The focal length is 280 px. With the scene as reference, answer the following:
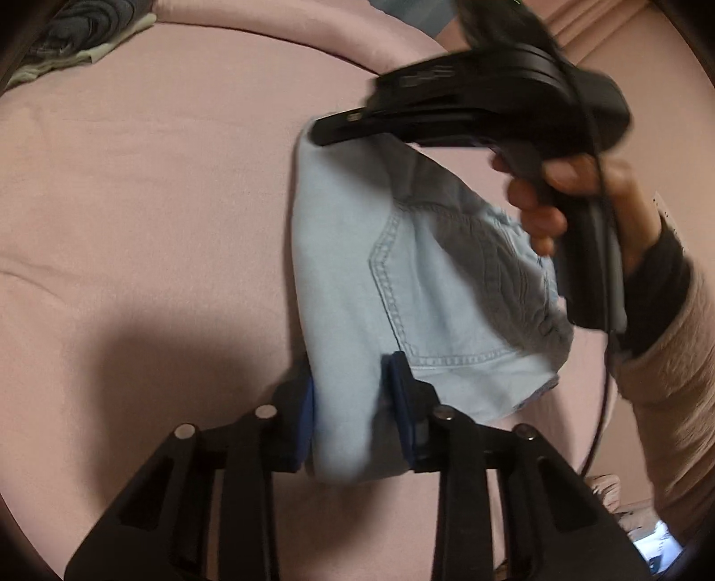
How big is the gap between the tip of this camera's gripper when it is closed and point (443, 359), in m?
0.054

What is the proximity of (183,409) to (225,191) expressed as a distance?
114mm

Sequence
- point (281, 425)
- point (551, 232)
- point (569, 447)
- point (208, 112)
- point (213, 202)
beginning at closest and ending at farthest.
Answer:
point (281, 425) → point (551, 232) → point (213, 202) → point (208, 112) → point (569, 447)

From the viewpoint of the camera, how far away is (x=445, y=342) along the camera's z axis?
0.512 ft

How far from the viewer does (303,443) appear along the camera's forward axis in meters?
0.076

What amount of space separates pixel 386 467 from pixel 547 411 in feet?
0.727

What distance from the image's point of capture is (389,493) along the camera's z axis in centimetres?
10.7

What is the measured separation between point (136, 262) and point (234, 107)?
15.5cm

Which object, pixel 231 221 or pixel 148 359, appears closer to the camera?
pixel 148 359

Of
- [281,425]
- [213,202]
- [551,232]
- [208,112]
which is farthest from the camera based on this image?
[208,112]

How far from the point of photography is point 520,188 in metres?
0.108

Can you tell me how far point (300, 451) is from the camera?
71 millimetres

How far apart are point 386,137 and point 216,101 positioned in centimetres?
14.5

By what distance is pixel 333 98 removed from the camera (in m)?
0.255

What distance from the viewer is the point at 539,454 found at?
57 mm

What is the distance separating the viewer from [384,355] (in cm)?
12.8

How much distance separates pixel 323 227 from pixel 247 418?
0.103 m

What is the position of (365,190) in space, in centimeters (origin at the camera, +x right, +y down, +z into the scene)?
(0.4, -6.5, 16.7)

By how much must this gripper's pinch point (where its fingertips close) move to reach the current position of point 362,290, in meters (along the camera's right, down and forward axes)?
(0.002, -0.036, 0.010)

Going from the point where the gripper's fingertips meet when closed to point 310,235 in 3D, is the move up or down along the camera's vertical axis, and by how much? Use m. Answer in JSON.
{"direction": "up", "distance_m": 0.064}

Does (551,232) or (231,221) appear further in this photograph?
(231,221)

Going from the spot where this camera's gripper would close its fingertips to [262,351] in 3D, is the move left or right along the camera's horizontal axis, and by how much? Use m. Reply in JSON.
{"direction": "left", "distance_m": 0.041}

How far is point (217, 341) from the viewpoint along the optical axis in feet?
0.335

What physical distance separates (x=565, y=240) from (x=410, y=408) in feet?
0.348

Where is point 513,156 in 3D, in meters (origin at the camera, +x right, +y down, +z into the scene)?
(0.073, -0.064, 0.103)

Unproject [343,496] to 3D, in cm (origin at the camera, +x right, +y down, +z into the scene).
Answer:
(-0.6, 9.1, 9.7)

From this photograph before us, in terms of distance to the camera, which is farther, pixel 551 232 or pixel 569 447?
pixel 569 447
